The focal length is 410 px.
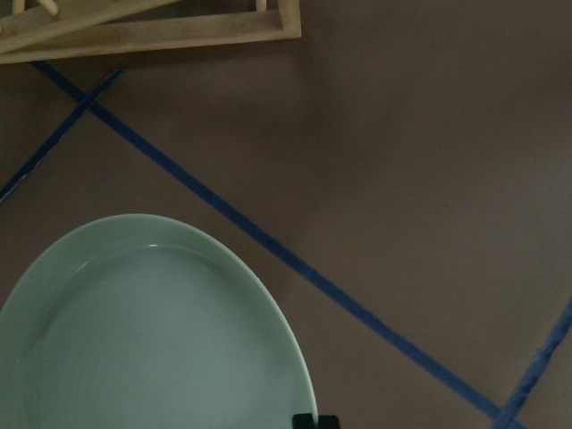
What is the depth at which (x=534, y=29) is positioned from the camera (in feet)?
1.06

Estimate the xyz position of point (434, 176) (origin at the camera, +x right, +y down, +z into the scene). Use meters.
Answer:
(0.111, -0.030, 0.309)

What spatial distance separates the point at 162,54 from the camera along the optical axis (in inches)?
13.80

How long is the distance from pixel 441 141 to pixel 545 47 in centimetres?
11.2

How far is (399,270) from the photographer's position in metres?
0.30

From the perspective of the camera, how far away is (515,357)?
11.06 inches

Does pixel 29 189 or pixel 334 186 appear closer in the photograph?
pixel 334 186

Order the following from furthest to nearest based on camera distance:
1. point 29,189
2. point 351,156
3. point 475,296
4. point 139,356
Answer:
point 29,189, point 351,156, point 475,296, point 139,356

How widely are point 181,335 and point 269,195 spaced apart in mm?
145

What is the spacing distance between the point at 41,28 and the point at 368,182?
0.28 metres

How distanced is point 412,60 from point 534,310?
20.6cm

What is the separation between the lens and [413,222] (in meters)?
0.30

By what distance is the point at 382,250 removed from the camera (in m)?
0.30

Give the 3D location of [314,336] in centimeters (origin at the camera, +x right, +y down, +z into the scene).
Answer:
(2.0, 8.7, 29.9)

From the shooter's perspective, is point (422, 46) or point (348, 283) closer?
point (348, 283)

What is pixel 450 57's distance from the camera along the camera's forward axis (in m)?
0.33

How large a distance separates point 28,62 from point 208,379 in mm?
333

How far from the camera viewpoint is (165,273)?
21.1cm

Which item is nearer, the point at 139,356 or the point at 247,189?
the point at 139,356

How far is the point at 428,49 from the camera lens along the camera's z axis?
32.8cm

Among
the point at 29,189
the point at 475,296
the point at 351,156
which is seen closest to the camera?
the point at 475,296

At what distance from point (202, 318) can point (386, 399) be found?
15.8cm

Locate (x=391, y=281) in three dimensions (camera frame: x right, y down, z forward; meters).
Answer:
(0.076, 0.047, 0.299)
